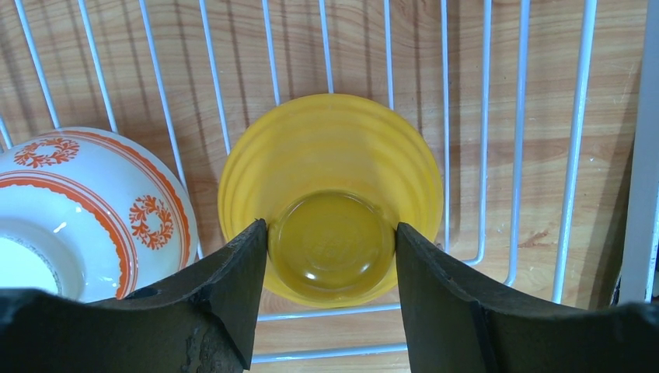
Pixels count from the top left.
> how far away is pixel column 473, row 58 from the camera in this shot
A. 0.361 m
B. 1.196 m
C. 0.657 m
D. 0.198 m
D. 0.198 m
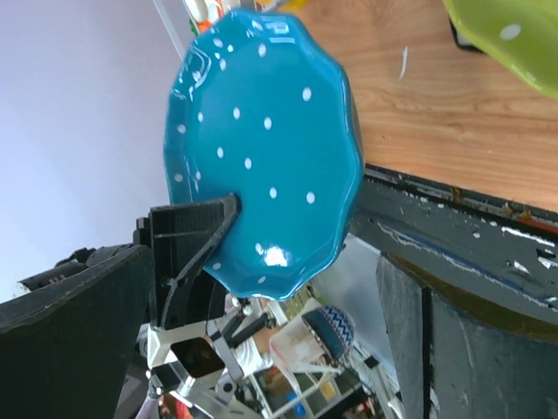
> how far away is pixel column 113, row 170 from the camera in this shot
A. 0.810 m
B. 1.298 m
A. 0.810 m
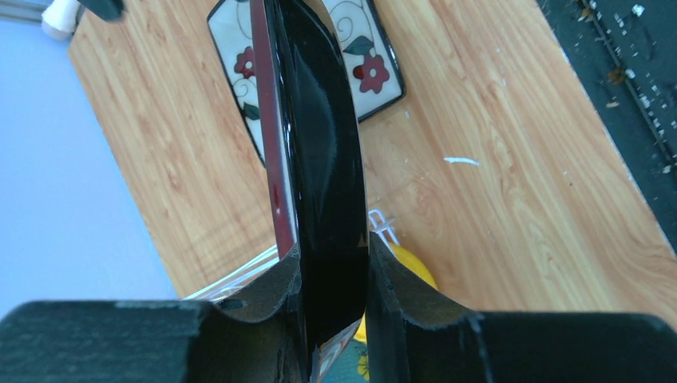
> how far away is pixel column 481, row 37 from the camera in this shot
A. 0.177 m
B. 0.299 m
B. 0.299 m
